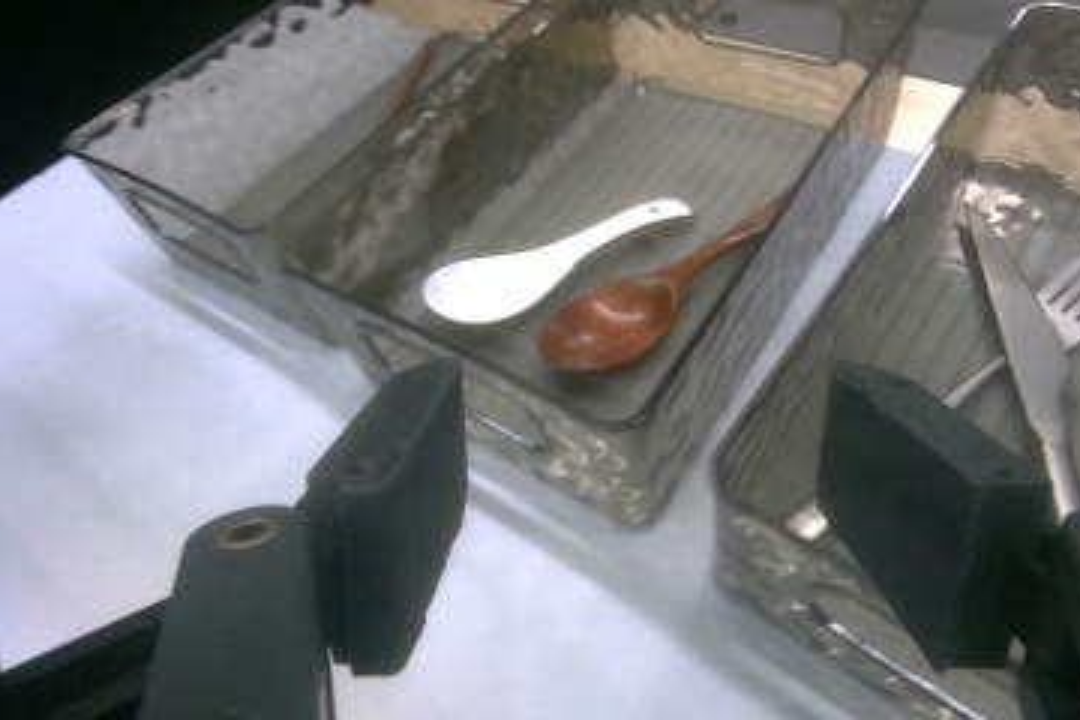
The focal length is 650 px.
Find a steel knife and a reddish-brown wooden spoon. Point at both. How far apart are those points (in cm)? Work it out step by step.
Steel knife: pixel (1033, 352), depth ~ 25.1 cm
Reddish-brown wooden spoon: pixel (625, 316), depth ~ 26.7 cm
Difference in the image plane ~ 15.8 cm
Depth difference = 26.7 - 25.1 = 1.6 cm
Straight-line distance = sqrt(difference in the image plane**2 + depth difference**2) = sqrt(15.8**2 + 1.6**2) = 15.9 cm
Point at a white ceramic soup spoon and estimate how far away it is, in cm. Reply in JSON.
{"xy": [550, 271], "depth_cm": 29.9}
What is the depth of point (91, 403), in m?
0.313
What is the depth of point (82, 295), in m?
0.361
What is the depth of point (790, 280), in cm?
27.0
